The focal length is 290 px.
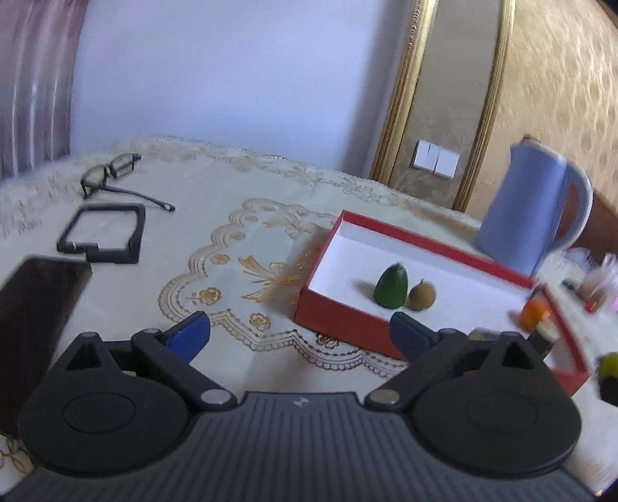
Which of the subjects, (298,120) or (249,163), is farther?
(298,120)

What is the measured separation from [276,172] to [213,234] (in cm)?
30.2

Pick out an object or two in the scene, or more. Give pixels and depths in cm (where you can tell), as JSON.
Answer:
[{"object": "red box", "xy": [425, 239], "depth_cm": 34.0}, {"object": "dark slab", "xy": [34, 328]}, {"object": "green pointed fruit", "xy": [390, 287], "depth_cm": 24.3}]

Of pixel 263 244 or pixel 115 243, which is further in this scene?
pixel 263 244

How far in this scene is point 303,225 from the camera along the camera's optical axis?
14.58 inches

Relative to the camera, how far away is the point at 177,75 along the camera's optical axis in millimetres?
799

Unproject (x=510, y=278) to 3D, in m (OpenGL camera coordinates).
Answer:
(0.289, -0.047, -0.320)

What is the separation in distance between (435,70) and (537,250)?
0.684 metres

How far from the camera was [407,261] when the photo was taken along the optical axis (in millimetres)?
340

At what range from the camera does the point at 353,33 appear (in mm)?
761

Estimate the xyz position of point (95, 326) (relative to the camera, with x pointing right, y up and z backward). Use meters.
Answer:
(-0.141, -0.056, -0.155)

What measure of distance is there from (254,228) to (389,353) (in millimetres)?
209

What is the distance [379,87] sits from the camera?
2.800 feet

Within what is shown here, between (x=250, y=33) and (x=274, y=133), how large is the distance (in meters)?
0.372

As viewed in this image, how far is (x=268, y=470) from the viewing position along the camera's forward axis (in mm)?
38

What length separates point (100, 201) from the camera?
0.303 meters

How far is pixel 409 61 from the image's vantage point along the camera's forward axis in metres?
0.721

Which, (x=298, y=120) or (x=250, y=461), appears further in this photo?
(x=298, y=120)
